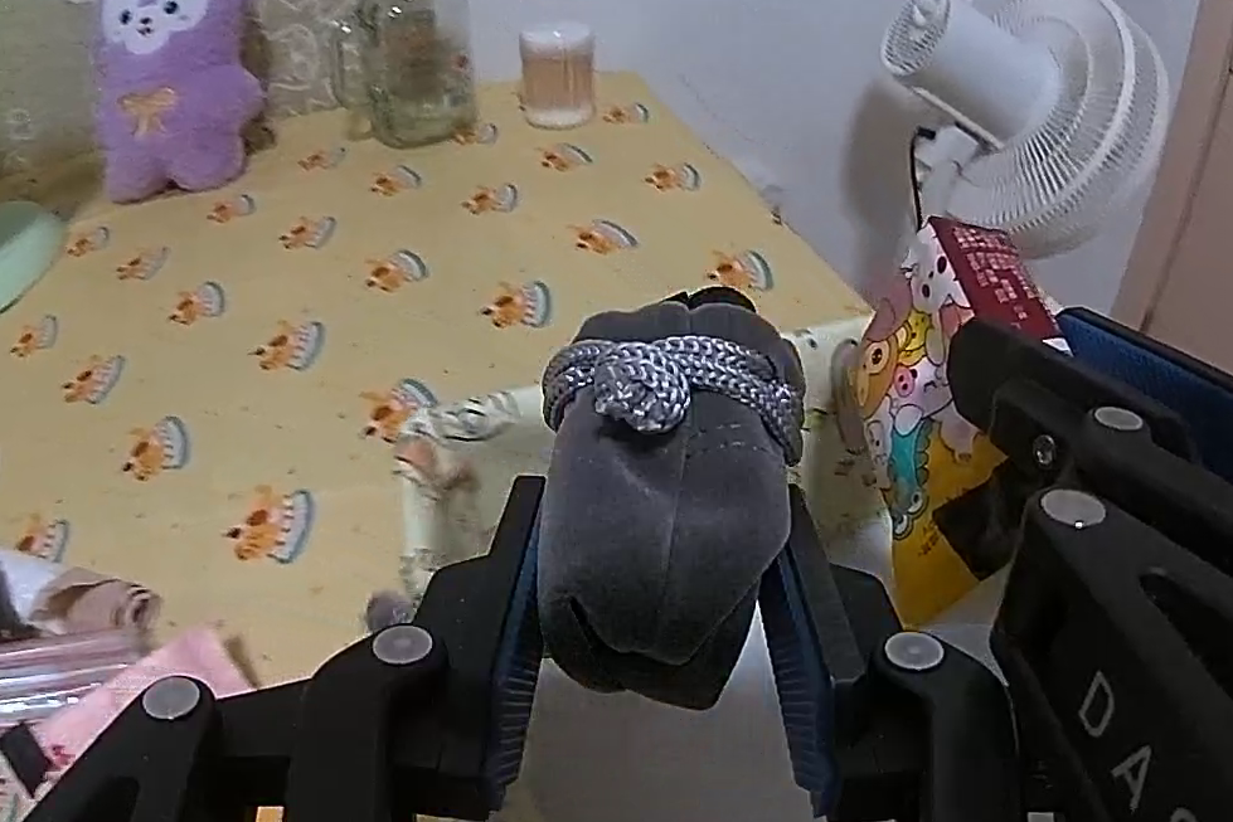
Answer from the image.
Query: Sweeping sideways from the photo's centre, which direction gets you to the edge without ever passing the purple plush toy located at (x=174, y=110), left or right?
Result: right
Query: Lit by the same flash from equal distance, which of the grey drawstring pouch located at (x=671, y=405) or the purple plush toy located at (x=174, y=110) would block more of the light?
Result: the purple plush toy
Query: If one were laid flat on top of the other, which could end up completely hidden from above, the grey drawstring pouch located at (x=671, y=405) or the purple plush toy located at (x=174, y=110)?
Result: the grey drawstring pouch
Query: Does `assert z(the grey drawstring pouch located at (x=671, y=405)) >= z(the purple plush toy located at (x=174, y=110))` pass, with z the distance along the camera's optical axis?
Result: no
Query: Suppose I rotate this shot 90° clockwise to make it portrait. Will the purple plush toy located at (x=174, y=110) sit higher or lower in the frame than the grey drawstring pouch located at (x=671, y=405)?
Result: higher
